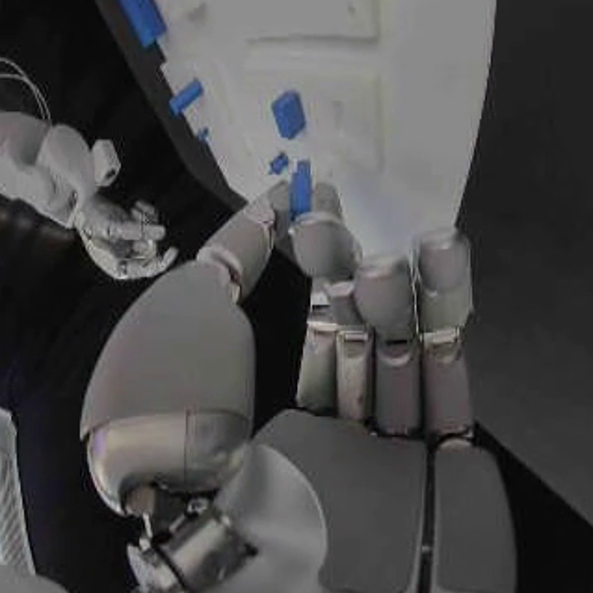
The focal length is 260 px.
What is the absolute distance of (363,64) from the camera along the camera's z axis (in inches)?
4.18

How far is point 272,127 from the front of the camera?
0.669ft

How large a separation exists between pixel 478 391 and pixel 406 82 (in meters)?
0.279

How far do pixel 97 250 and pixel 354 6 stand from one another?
0.402 meters

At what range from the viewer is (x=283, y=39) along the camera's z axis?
0.414 ft

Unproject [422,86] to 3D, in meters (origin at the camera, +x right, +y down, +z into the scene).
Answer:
(0.061, -0.078, 0.094)

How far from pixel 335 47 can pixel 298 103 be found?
43mm

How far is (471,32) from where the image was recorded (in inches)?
2.46

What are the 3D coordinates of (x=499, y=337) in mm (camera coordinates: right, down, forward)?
(166, 30, 168)

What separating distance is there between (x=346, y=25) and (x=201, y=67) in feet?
0.616

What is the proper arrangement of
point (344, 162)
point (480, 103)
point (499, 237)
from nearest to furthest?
point (480, 103) < point (499, 237) < point (344, 162)

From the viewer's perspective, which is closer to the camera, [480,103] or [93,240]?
[480,103]

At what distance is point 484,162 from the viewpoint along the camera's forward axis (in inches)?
3.92

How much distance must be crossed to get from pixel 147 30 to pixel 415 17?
11.33 inches

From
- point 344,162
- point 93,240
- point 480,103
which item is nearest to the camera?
point 480,103

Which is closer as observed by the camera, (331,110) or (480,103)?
(480,103)

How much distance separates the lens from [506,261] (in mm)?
123

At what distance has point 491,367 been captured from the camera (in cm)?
19.9

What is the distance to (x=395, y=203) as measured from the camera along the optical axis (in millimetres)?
162

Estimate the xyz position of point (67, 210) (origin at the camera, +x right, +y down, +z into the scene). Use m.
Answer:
(-0.356, -0.098, 0.285)

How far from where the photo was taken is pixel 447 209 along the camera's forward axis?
131 millimetres

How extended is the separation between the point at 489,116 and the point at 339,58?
82 mm

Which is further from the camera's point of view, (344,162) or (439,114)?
(344,162)
